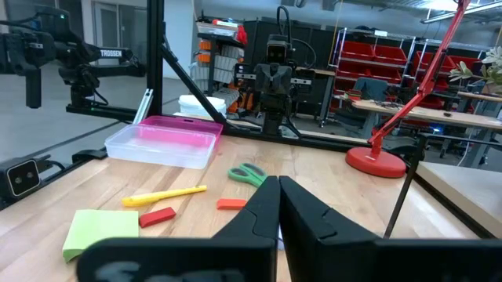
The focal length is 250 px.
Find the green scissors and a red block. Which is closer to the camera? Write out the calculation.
Green scissors: at (248, 173), depth ≈ 51.7 cm
Red block: at (154, 218), depth ≈ 35.5 cm
Depths: 35.5 < 51.7
Closer to the camera: red block
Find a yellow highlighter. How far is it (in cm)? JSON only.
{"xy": [140, 200], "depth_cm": 38.8}
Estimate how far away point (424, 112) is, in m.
2.478
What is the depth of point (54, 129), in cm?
269.6
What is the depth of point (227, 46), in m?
2.797
